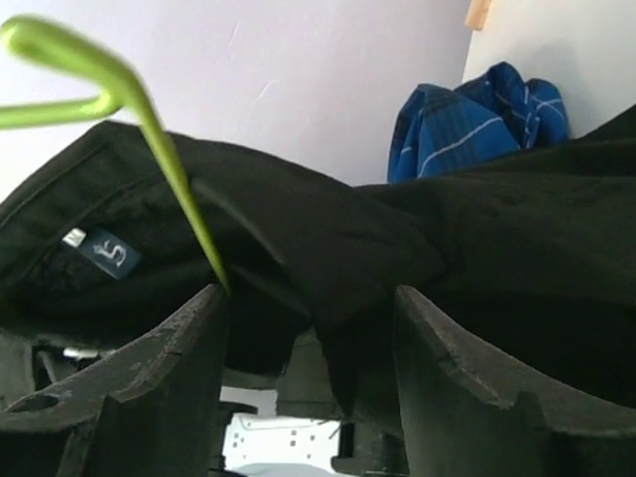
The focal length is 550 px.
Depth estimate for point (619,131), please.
429 mm.
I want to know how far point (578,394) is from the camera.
79 mm.
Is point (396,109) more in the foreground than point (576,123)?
No.
